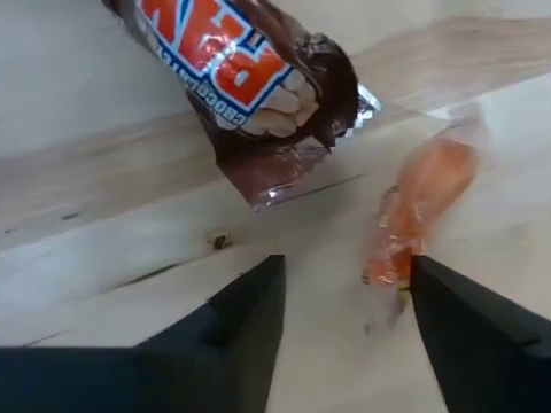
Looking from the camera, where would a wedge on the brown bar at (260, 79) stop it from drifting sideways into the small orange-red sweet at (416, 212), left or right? right
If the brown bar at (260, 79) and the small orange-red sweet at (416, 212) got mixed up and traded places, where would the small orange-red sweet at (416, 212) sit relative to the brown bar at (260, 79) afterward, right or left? left
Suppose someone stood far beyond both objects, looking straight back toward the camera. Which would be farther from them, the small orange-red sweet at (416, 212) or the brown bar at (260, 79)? the brown bar
